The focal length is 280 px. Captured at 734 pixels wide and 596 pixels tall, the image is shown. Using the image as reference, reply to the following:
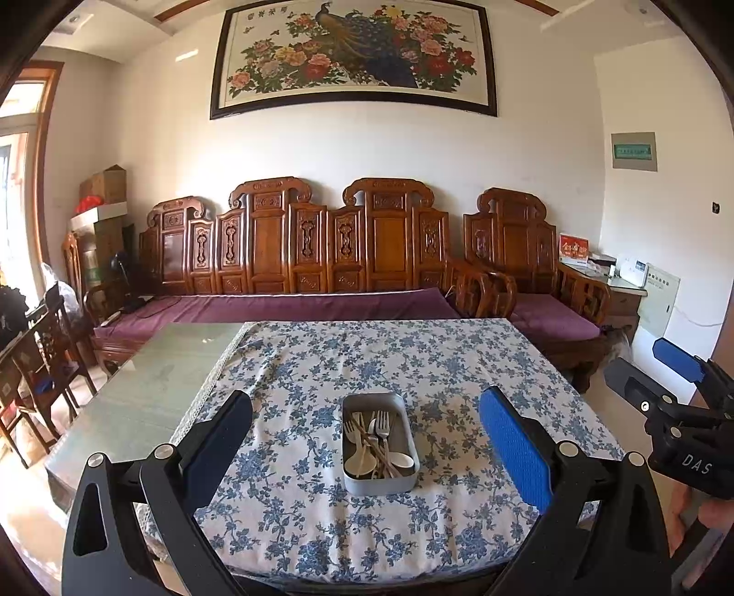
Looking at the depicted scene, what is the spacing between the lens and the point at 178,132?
1.312m

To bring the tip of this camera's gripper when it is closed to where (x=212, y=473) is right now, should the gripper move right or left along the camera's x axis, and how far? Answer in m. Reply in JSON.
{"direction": "left", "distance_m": 0.051}

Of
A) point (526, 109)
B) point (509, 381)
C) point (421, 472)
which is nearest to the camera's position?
point (421, 472)

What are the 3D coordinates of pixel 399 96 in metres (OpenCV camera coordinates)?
(0.196, -1.284, 1.311)

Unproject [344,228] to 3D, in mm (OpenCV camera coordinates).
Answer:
(-129, -477, 1566)

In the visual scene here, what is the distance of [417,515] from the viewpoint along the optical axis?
0.357 meters

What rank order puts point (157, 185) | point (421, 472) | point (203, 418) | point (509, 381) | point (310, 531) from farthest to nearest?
point (157, 185)
point (509, 381)
point (203, 418)
point (421, 472)
point (310, 531)

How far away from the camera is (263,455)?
461mm

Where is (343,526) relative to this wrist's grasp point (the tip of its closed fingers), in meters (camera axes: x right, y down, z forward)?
(-0.035, 0.293, 0.209)

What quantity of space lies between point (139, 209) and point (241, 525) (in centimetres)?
218.4

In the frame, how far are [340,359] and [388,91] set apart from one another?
5.074ft

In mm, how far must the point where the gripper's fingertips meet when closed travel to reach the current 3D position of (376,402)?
470

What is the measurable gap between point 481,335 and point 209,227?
1644mm

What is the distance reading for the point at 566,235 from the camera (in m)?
1.575

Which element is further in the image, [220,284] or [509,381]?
[220,284]

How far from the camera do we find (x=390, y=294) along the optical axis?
155.4 centimetres

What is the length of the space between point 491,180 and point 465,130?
0.356 m

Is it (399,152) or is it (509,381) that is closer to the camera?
(509,381)

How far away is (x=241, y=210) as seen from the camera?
4.996 feet

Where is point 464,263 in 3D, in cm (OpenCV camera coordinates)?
(50.8, -25.1, 140.2)

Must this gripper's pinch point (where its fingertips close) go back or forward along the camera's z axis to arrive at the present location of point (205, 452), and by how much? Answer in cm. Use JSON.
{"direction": "back", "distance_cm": 5.9}

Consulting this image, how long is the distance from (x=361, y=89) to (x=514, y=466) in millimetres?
1833

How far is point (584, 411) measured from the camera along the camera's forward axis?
52.5cm

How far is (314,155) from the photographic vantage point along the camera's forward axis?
4.805 ft

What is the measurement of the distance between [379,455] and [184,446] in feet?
1.460

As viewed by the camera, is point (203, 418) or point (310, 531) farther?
point (203, 418)

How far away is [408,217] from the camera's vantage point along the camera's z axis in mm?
1554
